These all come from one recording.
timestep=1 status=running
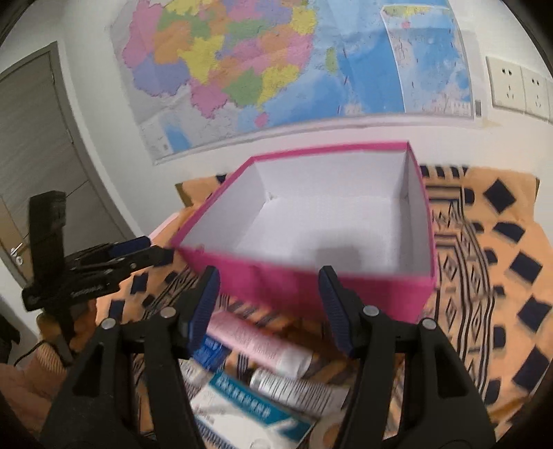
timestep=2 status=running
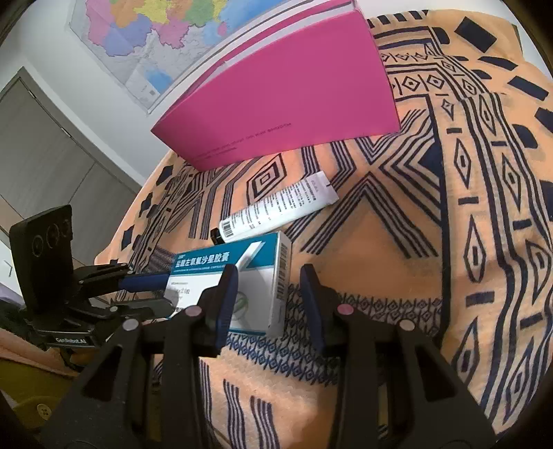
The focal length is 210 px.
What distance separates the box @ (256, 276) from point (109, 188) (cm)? My estimate is 148.6 cm.
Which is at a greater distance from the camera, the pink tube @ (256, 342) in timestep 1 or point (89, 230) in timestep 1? Point (89, 230) in timestep 1, it's more distant.
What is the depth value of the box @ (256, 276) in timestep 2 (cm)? Maybe 12.4 cm.
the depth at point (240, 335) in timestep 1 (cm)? I'd estimate 20.4 cm.
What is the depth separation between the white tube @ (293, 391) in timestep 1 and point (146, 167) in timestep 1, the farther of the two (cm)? Looks like 60.4 cm.
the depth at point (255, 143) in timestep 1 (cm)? I'd say 44.5 cm.
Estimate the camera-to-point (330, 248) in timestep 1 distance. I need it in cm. Depth: 29.6 cm.
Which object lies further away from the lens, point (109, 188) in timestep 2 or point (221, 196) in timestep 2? Point (109, 188) in timestep 2 is deeper.
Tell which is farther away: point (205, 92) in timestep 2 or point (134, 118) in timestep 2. The farther one is point (134, 118) in timestep 2.
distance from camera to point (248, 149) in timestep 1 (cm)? It's 46.5 cm away.
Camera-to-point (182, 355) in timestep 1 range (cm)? Maybe 6.1 cm.
